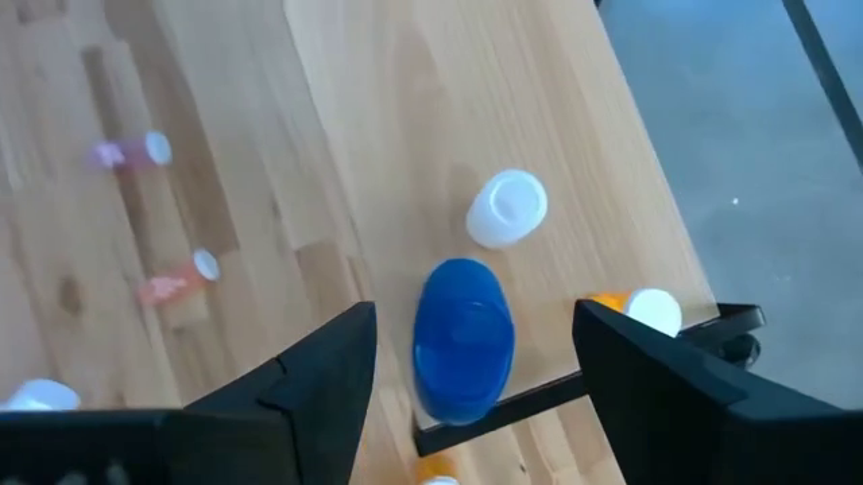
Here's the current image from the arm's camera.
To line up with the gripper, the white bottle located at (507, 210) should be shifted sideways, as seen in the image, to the left.
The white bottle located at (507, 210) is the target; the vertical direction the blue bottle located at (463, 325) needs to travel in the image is up.
